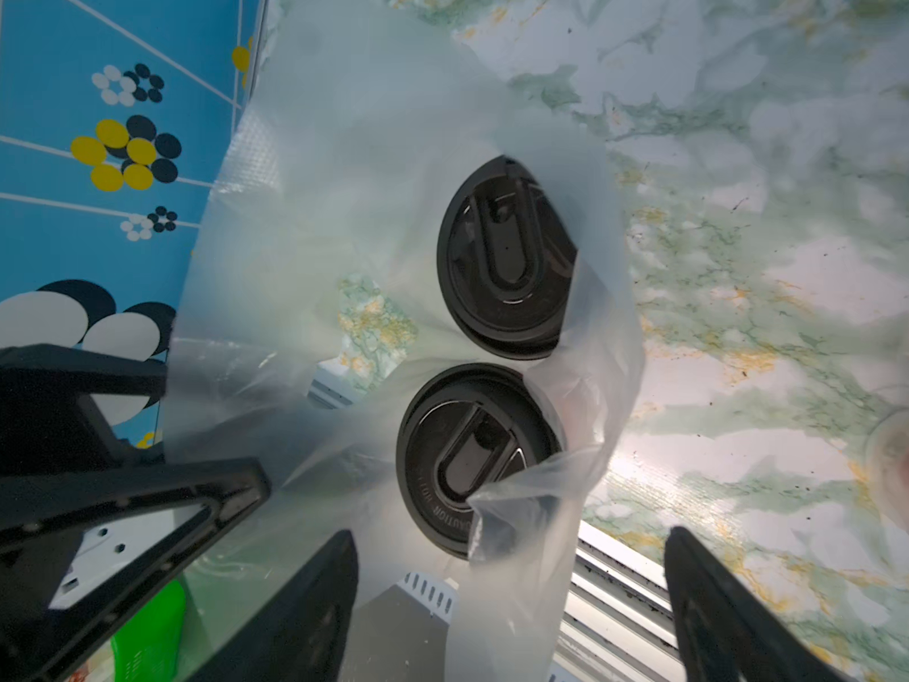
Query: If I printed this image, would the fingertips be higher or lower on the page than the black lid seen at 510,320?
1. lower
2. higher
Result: 1
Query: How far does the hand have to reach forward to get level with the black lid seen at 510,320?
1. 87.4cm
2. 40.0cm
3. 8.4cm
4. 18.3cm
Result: 3
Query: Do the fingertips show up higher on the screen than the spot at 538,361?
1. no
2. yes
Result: 1
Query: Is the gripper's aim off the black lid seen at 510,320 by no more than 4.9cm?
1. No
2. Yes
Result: 2
